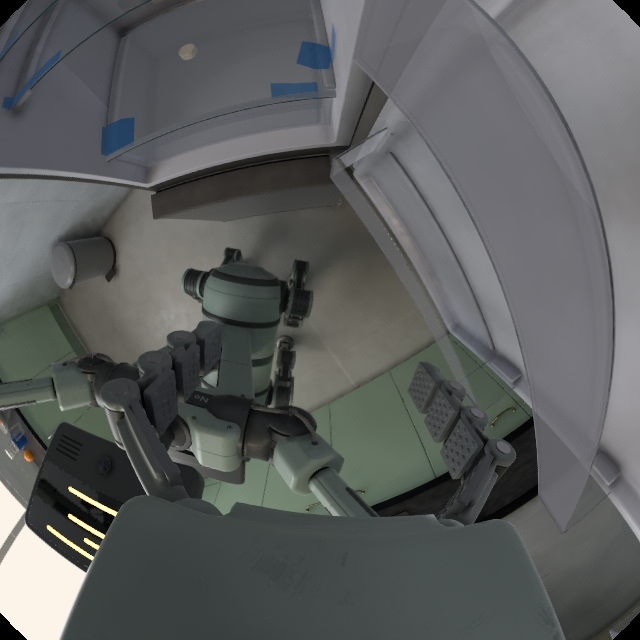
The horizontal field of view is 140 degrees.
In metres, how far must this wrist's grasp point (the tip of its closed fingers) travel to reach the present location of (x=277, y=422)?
0.299

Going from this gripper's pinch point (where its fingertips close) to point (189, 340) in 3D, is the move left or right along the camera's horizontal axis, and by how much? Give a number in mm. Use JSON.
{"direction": "left", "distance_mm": 61}

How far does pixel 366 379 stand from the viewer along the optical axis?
1.472 metres

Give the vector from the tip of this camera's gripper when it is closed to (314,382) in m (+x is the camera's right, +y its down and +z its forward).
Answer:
(-0.032, 0.337, 1.329)

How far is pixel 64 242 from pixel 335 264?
1455 mm

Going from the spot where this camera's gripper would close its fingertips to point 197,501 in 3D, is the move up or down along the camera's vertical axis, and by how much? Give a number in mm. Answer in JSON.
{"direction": "down", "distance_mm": 17}

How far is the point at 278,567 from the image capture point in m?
0.026

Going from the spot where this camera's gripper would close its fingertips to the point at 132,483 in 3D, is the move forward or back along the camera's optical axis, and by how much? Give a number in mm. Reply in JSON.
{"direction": "forward", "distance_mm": 57}

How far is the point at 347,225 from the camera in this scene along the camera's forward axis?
1195mm

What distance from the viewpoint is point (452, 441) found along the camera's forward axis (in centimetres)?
9.7

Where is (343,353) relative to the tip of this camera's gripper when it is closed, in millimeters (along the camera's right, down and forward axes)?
(128, 160, 1268)

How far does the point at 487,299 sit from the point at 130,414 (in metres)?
0.435

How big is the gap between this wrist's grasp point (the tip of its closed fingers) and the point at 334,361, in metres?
1.303

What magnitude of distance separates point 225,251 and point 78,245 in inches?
34.68

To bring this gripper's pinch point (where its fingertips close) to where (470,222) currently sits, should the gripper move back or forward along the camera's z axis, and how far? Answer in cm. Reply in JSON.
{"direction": "forward", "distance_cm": 11.8}

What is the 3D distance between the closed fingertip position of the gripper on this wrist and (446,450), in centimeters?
8.3

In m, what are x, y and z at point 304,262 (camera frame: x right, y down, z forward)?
(-0.064, -0.239, 1.066)

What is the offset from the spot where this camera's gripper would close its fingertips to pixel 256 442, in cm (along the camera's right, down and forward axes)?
(-10.3, 17.4, 23.4)

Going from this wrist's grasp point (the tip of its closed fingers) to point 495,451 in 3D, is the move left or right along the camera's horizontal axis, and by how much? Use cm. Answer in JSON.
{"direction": "right", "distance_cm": 6.7}

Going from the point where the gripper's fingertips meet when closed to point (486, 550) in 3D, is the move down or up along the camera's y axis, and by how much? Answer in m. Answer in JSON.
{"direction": "down", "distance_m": 0.021}
